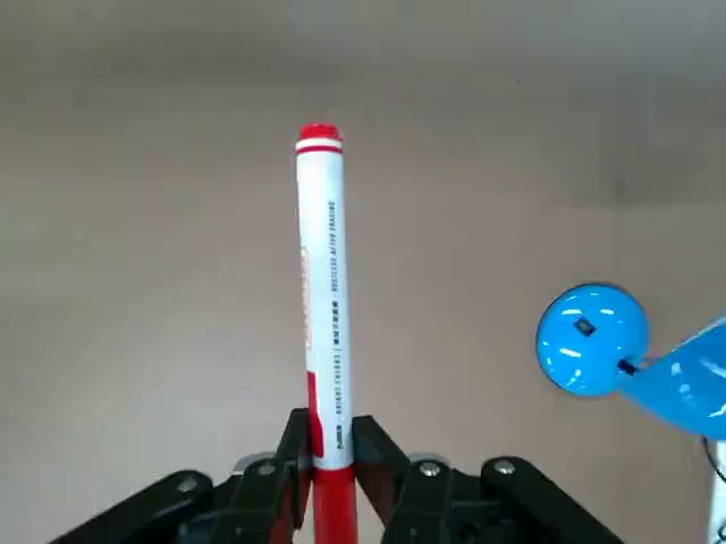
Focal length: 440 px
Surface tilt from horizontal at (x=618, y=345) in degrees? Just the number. 10
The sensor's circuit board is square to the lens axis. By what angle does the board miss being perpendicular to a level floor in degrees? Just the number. 83
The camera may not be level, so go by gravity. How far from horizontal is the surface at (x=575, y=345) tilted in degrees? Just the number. 19
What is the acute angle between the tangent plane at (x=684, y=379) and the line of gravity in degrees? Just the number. 39
